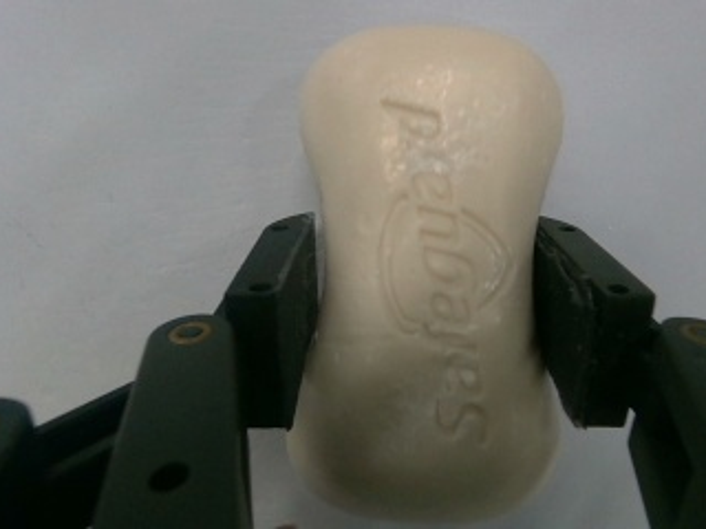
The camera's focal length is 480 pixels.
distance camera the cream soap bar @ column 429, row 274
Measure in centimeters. about 7.4 centimeters
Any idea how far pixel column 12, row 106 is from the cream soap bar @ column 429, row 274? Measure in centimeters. about 10.8 centimeters
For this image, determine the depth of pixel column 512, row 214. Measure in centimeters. about 7.7 centimeters
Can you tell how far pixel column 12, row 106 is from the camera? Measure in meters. about 0.117 meters
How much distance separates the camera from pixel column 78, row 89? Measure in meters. about 0.117 meters
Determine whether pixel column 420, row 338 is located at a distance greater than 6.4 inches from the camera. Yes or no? no
